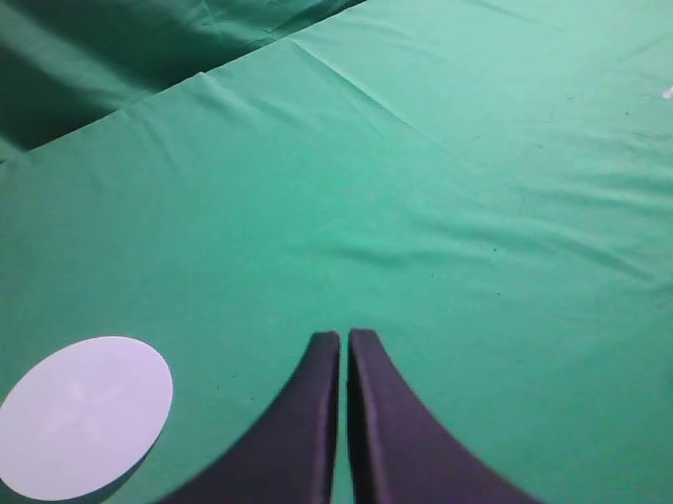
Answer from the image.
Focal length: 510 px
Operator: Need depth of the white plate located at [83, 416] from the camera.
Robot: About 32.8cm from the camera.
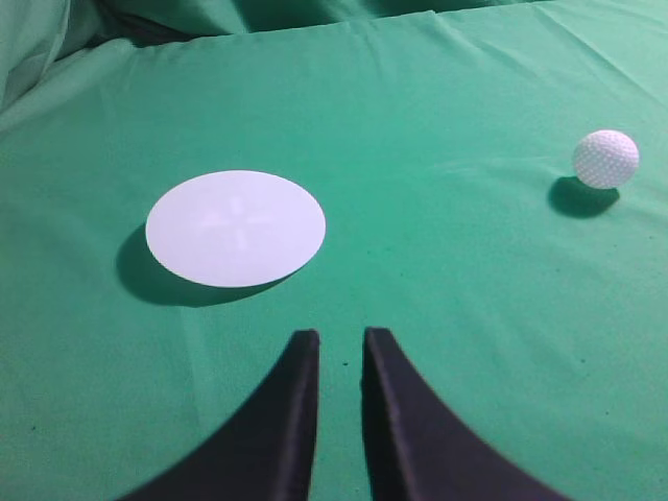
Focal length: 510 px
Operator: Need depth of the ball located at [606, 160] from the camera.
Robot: About 32.2cm from the camera.
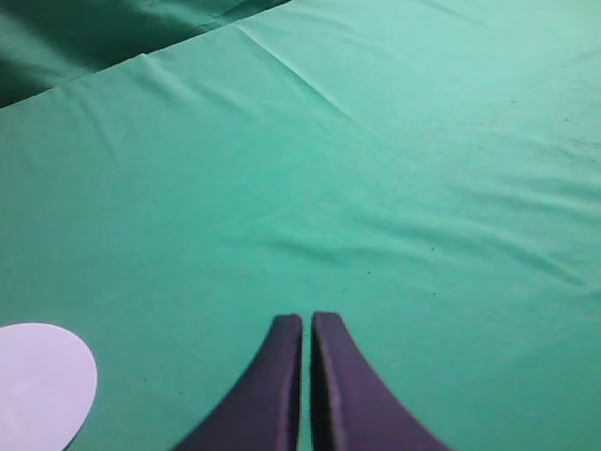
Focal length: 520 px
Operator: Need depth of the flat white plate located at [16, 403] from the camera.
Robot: About 32.3cm from the camera.
